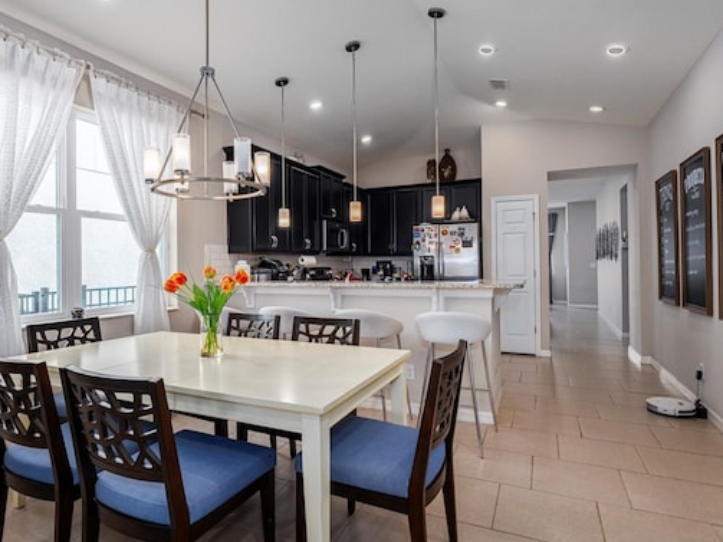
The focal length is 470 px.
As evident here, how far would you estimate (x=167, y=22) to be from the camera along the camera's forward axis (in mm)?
3004

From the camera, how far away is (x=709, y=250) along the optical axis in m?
3.60

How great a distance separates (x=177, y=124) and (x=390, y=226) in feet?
13.4

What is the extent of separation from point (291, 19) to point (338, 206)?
3.51 m

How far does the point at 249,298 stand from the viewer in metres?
4.26

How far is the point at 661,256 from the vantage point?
500 cm

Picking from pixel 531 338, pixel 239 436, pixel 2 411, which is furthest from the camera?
pixel 531 338

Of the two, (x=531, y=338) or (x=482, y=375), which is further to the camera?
(x=531, y=338)

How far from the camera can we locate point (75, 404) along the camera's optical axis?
1.53 meters

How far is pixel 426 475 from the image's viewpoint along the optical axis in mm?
1706

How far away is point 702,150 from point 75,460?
14.4 ft

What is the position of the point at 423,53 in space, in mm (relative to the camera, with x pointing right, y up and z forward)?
(543, 1942, 4195)

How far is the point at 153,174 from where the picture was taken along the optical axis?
2358mm

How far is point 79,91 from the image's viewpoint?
317 cm

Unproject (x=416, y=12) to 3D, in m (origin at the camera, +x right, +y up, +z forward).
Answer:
(0.40, 1.92, 3.47)

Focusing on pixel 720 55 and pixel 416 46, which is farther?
pixel 416 46

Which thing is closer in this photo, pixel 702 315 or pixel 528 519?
pixel 528 519

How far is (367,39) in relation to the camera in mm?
3750

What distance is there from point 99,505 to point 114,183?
2518 mm

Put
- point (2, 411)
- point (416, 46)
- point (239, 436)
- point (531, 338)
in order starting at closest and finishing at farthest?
point (2, 411)
point (239, 436)
point (416, 46)
point (531, 338)

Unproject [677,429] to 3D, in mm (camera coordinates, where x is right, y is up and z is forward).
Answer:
(2214, -1110, 3542)

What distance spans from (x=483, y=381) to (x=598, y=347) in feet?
12.6

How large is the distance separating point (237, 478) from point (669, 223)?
4631 mm
